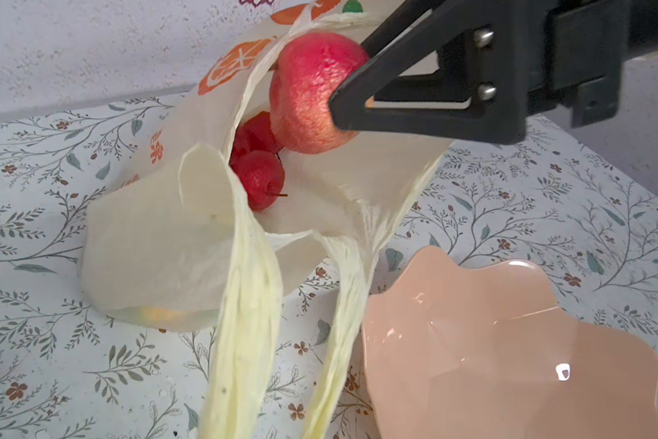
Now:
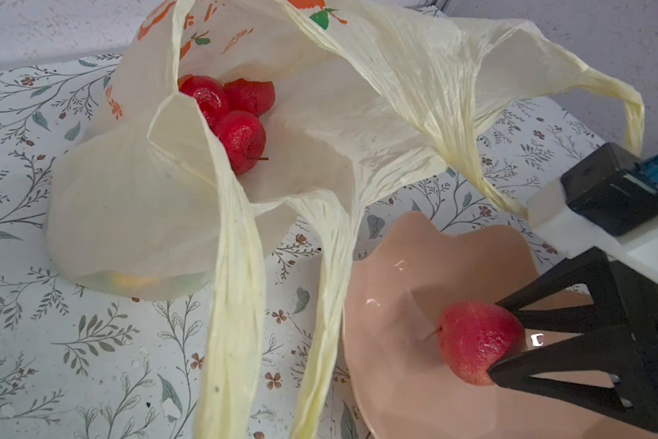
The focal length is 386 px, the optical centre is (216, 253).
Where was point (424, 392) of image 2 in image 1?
[447, 425]
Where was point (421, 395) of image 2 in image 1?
[445, 428]
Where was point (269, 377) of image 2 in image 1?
[292, 408]
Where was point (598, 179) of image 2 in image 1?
moved
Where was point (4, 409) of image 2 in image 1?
[40, 435]
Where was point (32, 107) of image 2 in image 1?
[66, 149]
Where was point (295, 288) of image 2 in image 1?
[316, 320]
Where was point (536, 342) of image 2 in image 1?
[561, 376]
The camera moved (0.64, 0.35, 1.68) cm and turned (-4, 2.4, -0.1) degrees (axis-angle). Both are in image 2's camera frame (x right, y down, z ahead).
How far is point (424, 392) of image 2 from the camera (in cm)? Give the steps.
In image 1: (447, 425)
Lens distortion: small, but non-square pixels can throw off triangulation
Estimated depth: about 31.6 cm
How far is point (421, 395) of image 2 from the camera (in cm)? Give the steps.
In image 1: (445, 428)
Lens distortion: small, but non-square pixels can throw off triangulation
Estimated depth: about 31.4 cm
